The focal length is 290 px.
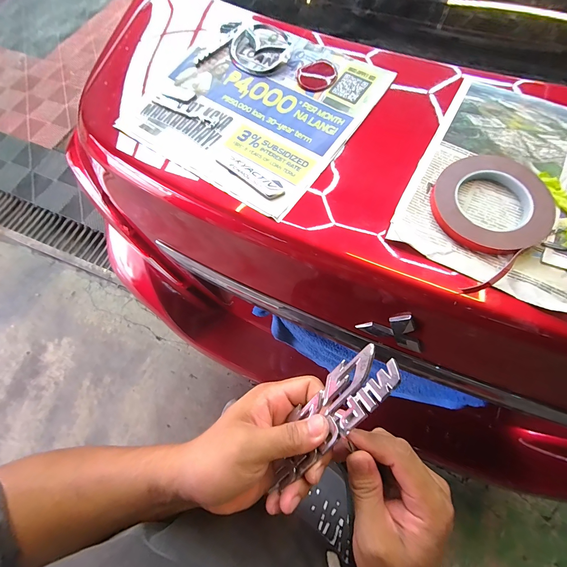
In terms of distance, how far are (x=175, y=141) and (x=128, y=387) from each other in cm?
134.7

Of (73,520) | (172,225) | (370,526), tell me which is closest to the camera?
(370,526)

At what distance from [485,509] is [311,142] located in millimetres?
1552

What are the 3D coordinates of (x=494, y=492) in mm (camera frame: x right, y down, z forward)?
(856, 845, 1159)

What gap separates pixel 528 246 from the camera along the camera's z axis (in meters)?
0.300

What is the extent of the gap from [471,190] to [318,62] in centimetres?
29.7

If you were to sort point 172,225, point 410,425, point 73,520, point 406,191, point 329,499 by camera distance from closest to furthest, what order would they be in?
1. point 73,520
2. point 329,499
3. point 406,191
4. point 410,425
5. point 172,225

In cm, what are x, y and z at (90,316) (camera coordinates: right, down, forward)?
(-106.8, 18.1, 158.2)

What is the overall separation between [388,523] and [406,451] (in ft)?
0.173

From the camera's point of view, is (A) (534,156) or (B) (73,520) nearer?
(B) (73,520)

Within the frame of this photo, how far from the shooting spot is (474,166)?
1.106ft

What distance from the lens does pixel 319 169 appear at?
0.369m

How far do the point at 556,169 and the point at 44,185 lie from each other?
270.9 cm

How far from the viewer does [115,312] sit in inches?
62.41

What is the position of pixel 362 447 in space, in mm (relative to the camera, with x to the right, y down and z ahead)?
(61, 127, 222)

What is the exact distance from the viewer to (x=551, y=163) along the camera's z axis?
0.348 m

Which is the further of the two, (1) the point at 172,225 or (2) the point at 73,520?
(1) the point at 172,225

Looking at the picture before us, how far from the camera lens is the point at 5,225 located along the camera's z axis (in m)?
2.055

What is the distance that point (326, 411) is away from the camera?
0.225m

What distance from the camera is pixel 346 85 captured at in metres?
0.412

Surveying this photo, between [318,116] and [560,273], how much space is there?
34.4cm

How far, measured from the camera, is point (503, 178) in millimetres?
331

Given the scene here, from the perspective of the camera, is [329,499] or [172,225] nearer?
[329,499]
